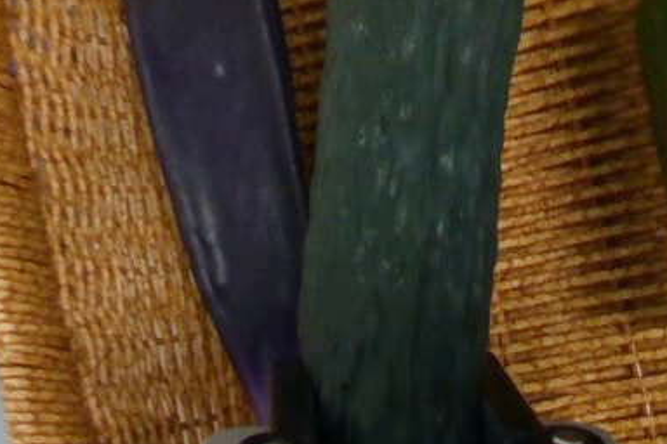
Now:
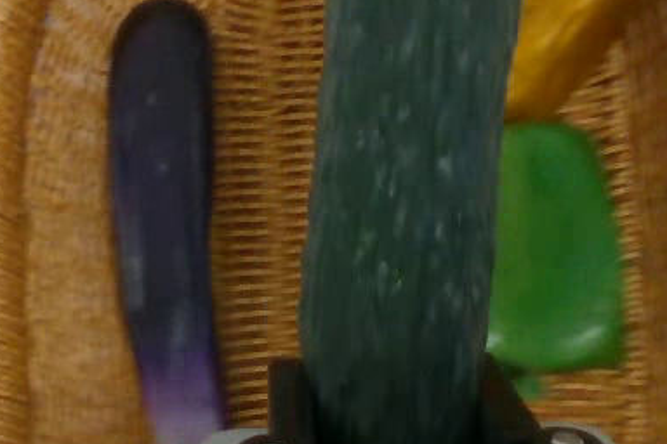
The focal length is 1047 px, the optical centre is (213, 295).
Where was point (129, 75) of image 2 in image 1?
out of view
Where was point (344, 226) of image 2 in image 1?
moved
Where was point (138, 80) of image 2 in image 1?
out of view
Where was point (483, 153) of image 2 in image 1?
moved
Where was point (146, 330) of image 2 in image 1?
[236, 311]
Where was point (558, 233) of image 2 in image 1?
out of view
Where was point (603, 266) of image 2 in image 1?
out of view
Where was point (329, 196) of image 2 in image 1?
moved
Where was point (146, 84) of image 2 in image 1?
out of view
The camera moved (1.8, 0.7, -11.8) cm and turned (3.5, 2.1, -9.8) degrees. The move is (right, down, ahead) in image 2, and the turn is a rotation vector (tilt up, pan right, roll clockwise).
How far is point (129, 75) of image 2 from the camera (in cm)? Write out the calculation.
Match in image 1: out of view, so can't triangulate
Estimated depth: about 38.3 cm
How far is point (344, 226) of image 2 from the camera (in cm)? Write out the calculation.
Match in image 1: it moved, so can't triangulate
Estimated depth: about 16.5 cm
